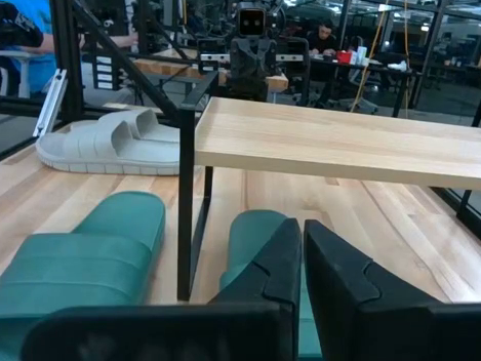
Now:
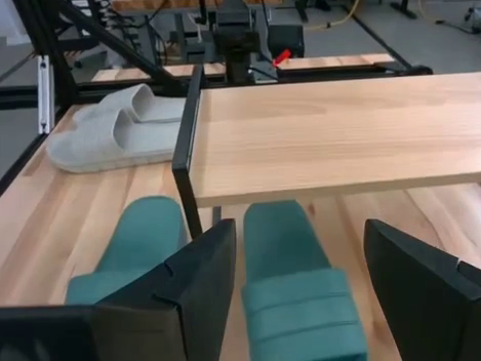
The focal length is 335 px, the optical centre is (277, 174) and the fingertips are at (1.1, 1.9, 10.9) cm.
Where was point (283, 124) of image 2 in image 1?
[289, 125]
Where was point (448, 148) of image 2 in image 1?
[447, 160]
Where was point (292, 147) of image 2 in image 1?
[296, 137]
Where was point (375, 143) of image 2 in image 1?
[377, 147]
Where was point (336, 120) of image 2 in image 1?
[340, 130]
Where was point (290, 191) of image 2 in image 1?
[290, 160]
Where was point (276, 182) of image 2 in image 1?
[277, 153]
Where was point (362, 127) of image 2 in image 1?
[365, 137]
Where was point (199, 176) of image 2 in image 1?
[201, 138]
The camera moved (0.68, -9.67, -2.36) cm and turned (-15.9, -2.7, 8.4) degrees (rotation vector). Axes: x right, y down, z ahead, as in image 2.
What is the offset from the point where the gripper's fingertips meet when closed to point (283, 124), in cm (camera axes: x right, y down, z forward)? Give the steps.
In image 1: (289, 125)
Lens distortion: small
Without the rotation = (289, 125) rotated by (15.9, 2.7, -8.4) degrees = (291, 21)
Shift in y = 21 - 124 = -103 px
Pixels from centre = 21 - 174 = -153 px
Depth = (focal length * move down - pixels from centre * move ahead) / shift = (335 * (-9.67) - (-153) * (-2.36)) / (-103) = (-3239.45 - 361.08) / (-103) = -3600.53 / (-103) = 35.0 cm
Right of the camera = (x - centre x) * depth / focal length = (283 - 277) * 35.0 / 335 = 0.6 cm
Down from the camera = (y - centre y) * depth / focal length = (124 - 174) * 35.0 / 335 = -5.2 cm
From the fingertips = (right, down, depth) - fingertips = (0.6, -5.2, 35.0) - (1.1, 1.9, 10.9) = (-0.5, -7.1, 24.1) cm
Between the fingers? no
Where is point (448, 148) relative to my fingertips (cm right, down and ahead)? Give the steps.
In image 1: (447, 160)
Lens distortion: small
Without the rotation = (447, 160) rotated by (15.9, 2.7, -8.4) degrees = (468, 33)
Shift in y = 33 - 148 = -115 px
Pixels from centre = 33 - 174 = -141 px
Depth = (focal length * move down - pixels from centre * move ahead) / shift = (335 * (-9.67) - (-141) * (-2.36)) / (-115) = (-3239.45 - 332.76) / (-115) = -3572.21 / (-115) = 31.1 cm
Right of the camera ≈ 16.1 cm
Down from the camera ≈ -2.5 cm
From the fingertips = (right, down, depth) - fingertips = (16.1, -2.5, 31.1) - (1.1, 1.9, 10.9) = (15.0, -4.4, 20.2) cm
Between the fingers? no
